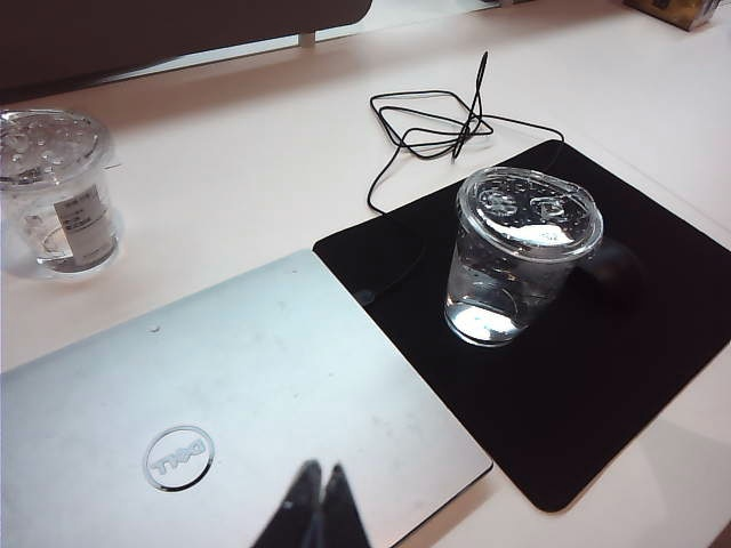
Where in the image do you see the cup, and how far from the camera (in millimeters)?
(520, 257), 325 millimeters

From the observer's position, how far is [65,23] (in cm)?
53.5

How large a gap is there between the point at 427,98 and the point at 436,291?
33.5cm

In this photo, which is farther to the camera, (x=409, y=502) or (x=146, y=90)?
(x=146, y=90)

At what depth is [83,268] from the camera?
41.7 cm

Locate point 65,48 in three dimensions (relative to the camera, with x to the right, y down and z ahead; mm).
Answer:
(-329, -242, 553)

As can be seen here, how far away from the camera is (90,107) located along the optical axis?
0.579 m

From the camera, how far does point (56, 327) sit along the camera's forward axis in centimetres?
38.9

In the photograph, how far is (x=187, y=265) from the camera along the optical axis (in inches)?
17.44

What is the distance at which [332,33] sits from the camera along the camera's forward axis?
30.31 inches

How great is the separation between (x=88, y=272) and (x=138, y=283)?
4.0cm

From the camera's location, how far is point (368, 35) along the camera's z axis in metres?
0.778

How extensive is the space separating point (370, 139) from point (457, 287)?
0.907 feet

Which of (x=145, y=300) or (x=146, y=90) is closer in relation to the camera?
(x=145, y=300)

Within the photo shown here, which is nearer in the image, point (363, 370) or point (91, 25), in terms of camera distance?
point (363, 370)

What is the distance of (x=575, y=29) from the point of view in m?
0.886

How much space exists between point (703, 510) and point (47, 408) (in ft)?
1.428

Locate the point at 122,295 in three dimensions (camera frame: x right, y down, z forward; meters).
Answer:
(-0.201, 0.016, 0.415)
